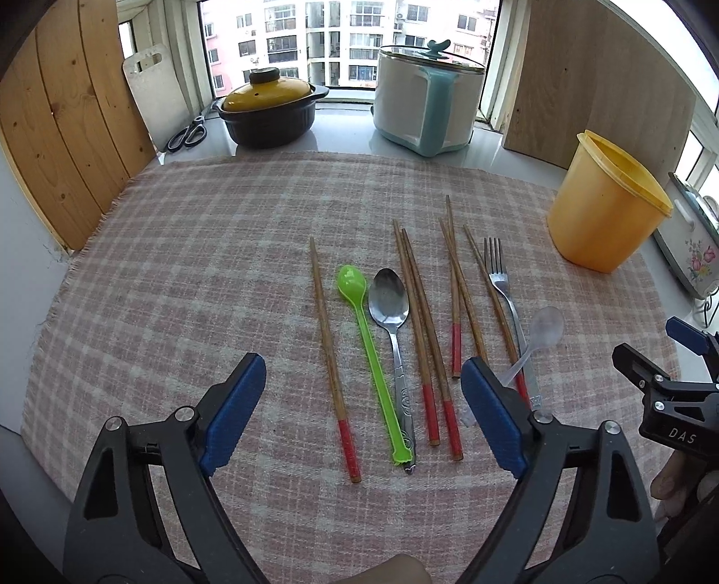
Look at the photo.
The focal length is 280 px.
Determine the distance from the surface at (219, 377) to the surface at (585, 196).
approx 39.3 centimetres
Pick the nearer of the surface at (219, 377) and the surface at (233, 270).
The surface at (219, 377) is closer.
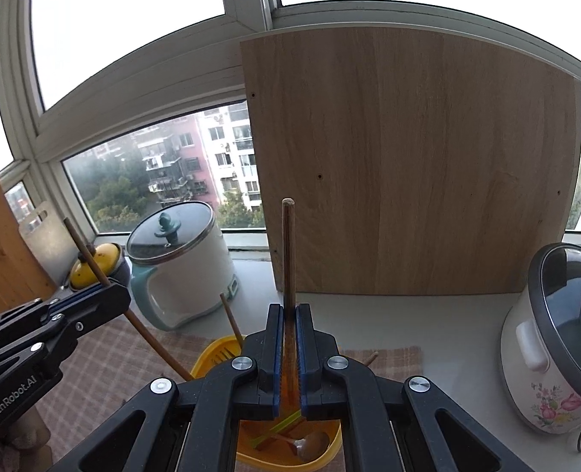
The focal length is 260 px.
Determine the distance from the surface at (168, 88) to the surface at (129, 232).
approx 48.3 centimetres
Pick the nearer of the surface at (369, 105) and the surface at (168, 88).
The surface at (369, 105) is closer.
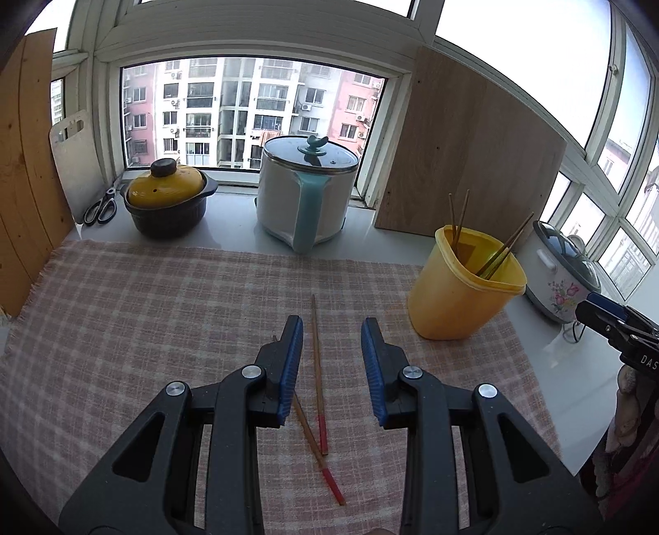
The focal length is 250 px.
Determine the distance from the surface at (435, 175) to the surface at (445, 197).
approx 6.0 centimetres
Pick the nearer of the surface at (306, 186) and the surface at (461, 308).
The surface at (461, 308) is closer.
